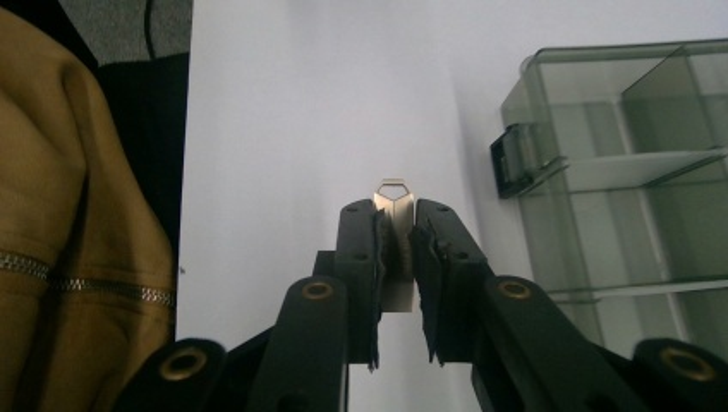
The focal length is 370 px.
**distance from camera to the spot at pixel (109, 76), in millimetres?**
283 mm

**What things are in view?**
Black gripper, small metallic item, clear compartment box, white surface, brown fabric with a zip

**Is the distance from the camera to the white table located at (284, 129) smaller than the distance from the camera to the smoky-grey compartment box located at (620, 172)?**
nope

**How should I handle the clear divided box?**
Hold it by its sides and set it down gently, since clear plastic can crack or scratch.

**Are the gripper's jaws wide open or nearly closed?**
The jaws are nearly closed, around a small metallic-looking item.

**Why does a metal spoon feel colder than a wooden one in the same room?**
Metal conducts heat away from your hand faster than wood does.

**Of the spot at pixel (249, 333) and the spot at pixel (102, 263), which is a longer way from the camera?**
the spot at pixel (102, 263)

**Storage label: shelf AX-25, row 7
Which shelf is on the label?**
Shelf AX-25

